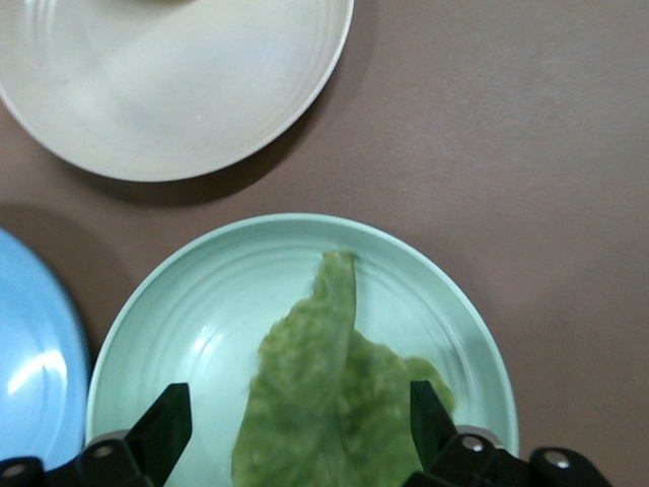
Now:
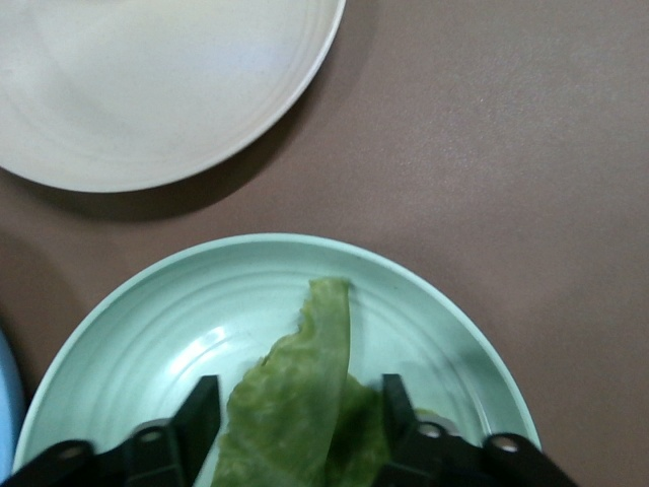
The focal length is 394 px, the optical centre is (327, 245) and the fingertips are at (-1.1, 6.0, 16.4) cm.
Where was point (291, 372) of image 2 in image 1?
[308, 325]
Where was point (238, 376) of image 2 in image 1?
[264, 332]
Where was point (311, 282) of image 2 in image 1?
[324, 254]
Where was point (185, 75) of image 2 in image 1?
[214, 82]
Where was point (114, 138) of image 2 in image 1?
[155, 136]
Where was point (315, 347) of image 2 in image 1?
[328, 306]
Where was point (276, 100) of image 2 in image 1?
[292, 104]
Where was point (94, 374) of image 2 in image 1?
[146, 334]
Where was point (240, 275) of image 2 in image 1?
[265, 248]
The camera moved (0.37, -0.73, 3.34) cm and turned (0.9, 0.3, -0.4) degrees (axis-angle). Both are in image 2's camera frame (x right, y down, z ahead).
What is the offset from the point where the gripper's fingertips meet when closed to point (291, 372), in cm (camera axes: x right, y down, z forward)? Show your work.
In image 1: (308, 325)
Lens distortion: small
Without the rotation = (308, 325) rotated by (-0.9, -0.3, 0.4) degrees = (305, 331)
Disparity in y = 331 − 372 = -41 px
Pixels from centre = 331 − 245 = 86 px
Depth = (focal length × move down − pixels from centre × move ahead) ÷ disparity = (394 × (-0.73) − 86 × 3.34) ÷ (-41) = (-287.62 − 287.24) ÷ (-41) = -574.86 ÷ (-41) = 14.0 cm
Right of the camera = (x − centre x) × depth ÷ focal length = (291 − 327) × 14.0 ÷ 394 = -1.3 cm
Down from the camera = (y − centre y) × depth ÷ focal length = (372 − 245) × 14.0 ÷ 394 = 4.5 cm
Offset = (right, down, depth) − fingertips = (-1.3, 4.5, 14.0) − (-1.1, 6.0, 16.4) = (-0.2, -1.5, -2.4) cm
Between the fingers? maybe
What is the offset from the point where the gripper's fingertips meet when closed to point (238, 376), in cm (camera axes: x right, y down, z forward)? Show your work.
In image 1: (264, 332)
Lens distortion: small
Without the rotation = (264, 332) rotated by (-0.9, -0.3, 0.4) degrees = (261, 338)
Disparity in y = 338 − 376 = -38 px
Pixels from centre = 338 − 245 = 93 px
Depth = (focal length × move down − pixels from centre × move ahead) ÷ disparity = (394 × (-0.73) − 93 × 3.34) ÷ (-38) = (-287.62 − 310.62) ÷ (-38) = -598.24 ÷ (-38) = 15.7 cm
Right of the camera = (x − centre x) × depth ÷ focal length = (238 − 327) × 15.7 ÷ 394 = -3.5 cm
Down from the camera = (y − centre y) × depth ÷ focal length = (376 − 245) × 15.7 ÷ 394 = 5.2 cm
Offset = (right, down, depth) − fingertips = (-3.5, 5.2, 15.7) − (-1.1, 6.0, 16.4) = (-2.4, -0.8, -0.7) cm
Between the fingers? maybe
